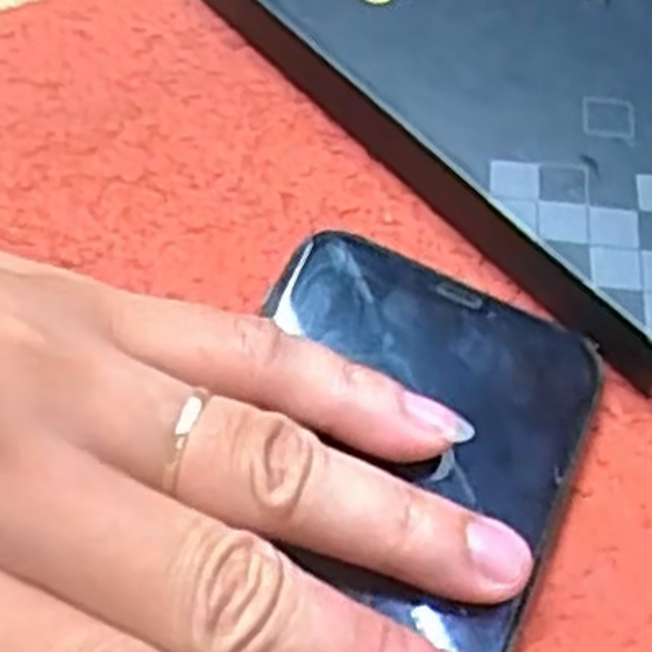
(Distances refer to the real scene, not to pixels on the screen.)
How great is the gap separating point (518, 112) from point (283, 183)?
5.7cm

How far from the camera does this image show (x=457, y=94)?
10.05 inches

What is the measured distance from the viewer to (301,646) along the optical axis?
0.576 feet

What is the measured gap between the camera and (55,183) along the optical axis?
26.7 centimetres

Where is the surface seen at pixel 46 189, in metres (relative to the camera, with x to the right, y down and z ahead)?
(-0.065, -0.032, 0.266)

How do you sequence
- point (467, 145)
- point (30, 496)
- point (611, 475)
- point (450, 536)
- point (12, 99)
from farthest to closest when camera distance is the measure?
point (12, 99) > point (467, 145) > point (611, 475) > point (450, 536) > point (30, 496)

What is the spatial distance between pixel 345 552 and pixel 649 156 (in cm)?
11.6

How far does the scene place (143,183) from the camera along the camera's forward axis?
26.7cm

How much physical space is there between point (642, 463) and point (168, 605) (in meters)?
0.104

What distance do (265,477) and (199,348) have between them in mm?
29

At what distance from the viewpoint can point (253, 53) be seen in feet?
0.943

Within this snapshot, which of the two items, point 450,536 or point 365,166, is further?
point 365,166

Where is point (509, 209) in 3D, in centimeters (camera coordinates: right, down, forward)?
(4.0, -2.5, 23.9)

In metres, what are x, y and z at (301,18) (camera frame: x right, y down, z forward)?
(-0.006, -0.073, 0.269)

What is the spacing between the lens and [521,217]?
0.780 ft

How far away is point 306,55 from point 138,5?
0.055 meters

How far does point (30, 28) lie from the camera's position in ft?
0.969

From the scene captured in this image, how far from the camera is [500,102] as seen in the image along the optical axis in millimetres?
253

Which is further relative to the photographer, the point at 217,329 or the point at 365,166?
the point at 365,166

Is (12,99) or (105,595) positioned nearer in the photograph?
(105,595)

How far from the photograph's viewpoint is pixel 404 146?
10.13 inches

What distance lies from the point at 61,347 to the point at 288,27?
0.116 m

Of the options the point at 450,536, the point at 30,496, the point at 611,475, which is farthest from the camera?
the point at 611,475
